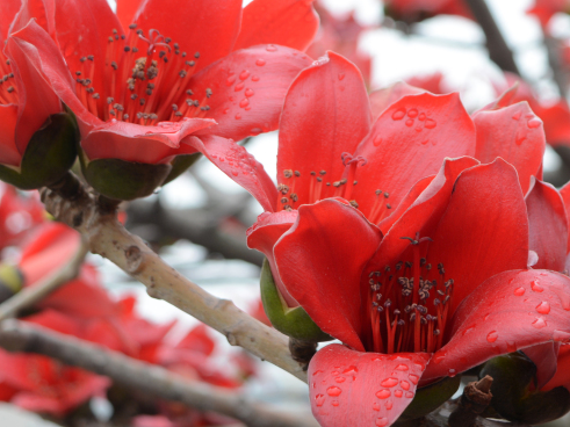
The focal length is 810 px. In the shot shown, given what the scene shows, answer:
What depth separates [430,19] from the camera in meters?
1.63

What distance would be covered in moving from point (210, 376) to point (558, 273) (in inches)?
25.4

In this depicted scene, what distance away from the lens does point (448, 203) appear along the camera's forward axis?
32 centimetres

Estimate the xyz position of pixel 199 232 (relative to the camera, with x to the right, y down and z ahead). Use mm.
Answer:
(-120, 26, 1164)

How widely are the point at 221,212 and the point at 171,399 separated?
1.83 feet

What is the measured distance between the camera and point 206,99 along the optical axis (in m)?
0.41

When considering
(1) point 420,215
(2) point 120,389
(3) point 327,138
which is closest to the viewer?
(1) point 420,215

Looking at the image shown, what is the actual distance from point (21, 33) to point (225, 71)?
0.34 feet

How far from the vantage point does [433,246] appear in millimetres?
339

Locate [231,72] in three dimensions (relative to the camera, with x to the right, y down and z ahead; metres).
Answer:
(-0.03, -0.07, 0.41)

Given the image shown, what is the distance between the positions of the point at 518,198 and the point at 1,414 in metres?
3.57

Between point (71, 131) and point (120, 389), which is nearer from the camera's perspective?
point (71, 131)

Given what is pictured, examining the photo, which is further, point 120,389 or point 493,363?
point 120,389

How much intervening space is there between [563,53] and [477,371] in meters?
2.13

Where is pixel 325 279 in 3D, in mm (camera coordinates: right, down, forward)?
(16, 25, 317)

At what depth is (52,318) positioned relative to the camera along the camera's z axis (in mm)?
799

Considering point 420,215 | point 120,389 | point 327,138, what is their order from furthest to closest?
point 120,389
point 327,138
point 420,215

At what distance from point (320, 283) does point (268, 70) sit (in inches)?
5.0

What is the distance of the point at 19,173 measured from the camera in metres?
0.41

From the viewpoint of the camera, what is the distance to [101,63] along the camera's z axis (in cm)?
42

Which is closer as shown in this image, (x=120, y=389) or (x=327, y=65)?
(x=327, y=65)

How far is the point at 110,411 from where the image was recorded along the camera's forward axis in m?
0.83

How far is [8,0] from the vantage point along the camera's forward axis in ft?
1.32
